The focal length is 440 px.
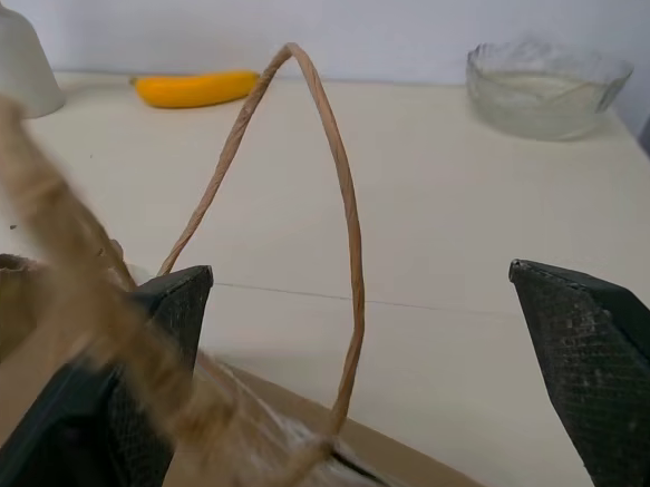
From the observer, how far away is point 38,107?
1.811 ft

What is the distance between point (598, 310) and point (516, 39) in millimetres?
628

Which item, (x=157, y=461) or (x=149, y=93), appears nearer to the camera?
(x=157, y=461)

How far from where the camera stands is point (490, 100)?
0.541 meters

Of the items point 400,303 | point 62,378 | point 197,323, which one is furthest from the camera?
point 400,303

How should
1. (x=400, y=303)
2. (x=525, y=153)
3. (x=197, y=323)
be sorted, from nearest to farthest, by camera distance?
(x=197, y=323) → (x=400, y=303) → (x=525, y=153)

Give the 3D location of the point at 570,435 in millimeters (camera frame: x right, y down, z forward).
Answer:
(44, 34, 79)

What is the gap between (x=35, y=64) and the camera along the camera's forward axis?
0.531m

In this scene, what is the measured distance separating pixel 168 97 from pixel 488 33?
17.11 inches

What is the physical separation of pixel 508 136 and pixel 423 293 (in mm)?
292

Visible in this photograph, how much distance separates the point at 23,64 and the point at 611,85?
2.285 feet

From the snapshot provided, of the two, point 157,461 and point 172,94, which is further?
point 172,94

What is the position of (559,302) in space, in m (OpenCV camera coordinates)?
(0.044, 0.011, 0.083)

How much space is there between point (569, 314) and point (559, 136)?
1.680 feet

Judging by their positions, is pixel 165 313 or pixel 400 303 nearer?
pixel 165 313

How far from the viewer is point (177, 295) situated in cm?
8.4

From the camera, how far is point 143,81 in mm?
569

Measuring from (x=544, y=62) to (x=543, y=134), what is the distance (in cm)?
15.3

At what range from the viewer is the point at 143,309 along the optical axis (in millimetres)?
74

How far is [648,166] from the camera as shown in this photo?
0.472 metres

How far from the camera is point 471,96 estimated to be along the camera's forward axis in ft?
1.886

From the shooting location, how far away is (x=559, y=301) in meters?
0.083

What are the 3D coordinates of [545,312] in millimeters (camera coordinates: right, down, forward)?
(44, 14, 88)
